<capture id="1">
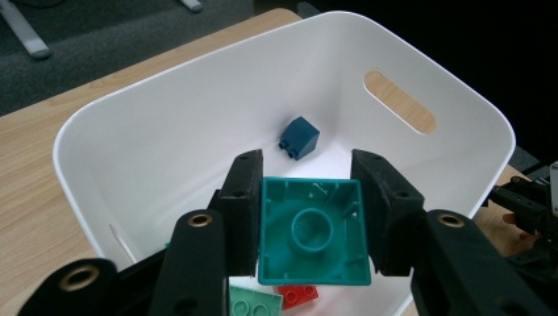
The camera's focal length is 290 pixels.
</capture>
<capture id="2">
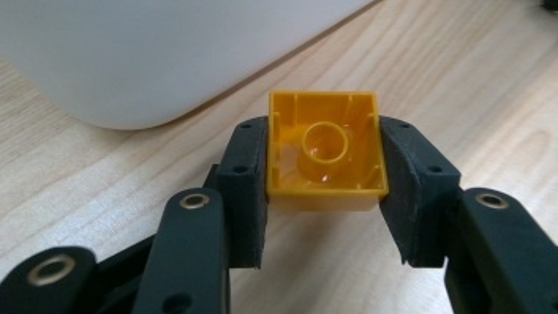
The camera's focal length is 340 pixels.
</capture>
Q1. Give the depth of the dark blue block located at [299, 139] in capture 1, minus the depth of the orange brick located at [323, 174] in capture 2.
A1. 0.221 m

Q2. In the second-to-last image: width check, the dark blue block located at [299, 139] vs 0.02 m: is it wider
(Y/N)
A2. Y

